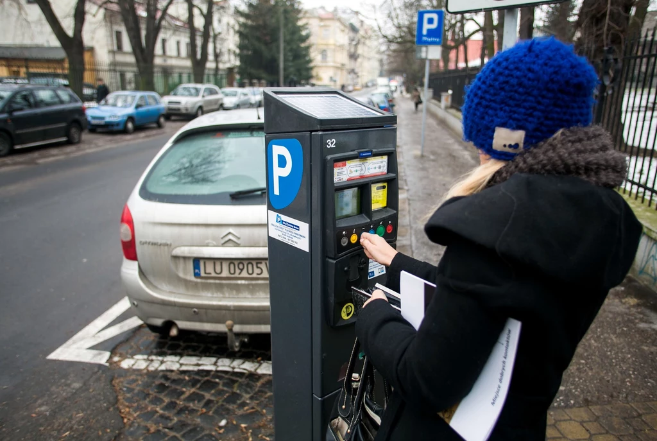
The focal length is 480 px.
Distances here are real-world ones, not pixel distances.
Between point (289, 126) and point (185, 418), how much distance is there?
1999 mm

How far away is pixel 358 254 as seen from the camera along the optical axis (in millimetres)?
1941

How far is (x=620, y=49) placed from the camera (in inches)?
274

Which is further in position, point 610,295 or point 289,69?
point 289,69

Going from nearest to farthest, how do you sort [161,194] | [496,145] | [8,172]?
[496,145], [161,194], [8,172]

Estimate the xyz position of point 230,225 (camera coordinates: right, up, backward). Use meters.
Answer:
(-0.64, -0.03, -3.14)

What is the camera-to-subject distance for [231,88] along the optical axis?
28.1 m

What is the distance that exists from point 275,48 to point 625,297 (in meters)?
39.3

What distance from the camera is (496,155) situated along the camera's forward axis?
119 cm

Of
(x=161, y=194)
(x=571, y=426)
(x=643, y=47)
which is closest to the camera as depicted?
(x=571, y=426)

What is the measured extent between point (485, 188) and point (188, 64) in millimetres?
54831

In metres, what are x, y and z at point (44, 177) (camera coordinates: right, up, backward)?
(-5.95, 0.90, -9.99)

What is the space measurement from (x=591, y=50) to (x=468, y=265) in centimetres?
707

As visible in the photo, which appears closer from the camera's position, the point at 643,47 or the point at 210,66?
the point at 643,47

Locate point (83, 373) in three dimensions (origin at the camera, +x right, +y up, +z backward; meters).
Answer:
(-1.73, -1.08, -3.36)

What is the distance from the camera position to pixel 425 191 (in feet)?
27.2

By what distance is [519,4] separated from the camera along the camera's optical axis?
269 cm

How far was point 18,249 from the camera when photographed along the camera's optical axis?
574 cm

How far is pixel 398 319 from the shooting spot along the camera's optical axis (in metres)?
1.35

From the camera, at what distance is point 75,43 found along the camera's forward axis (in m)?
19.9

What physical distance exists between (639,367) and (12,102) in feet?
45.7

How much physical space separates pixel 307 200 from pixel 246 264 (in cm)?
145
